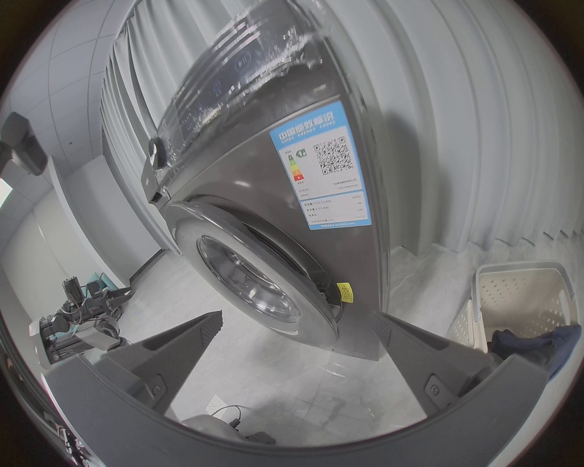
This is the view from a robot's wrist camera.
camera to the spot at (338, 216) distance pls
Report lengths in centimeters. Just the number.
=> 15
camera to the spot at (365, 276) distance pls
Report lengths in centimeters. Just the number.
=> 19
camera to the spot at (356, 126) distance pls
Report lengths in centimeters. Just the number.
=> 10
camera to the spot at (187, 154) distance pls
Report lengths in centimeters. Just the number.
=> 18
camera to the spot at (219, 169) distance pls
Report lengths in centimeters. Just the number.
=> 18
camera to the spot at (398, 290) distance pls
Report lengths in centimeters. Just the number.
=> 62
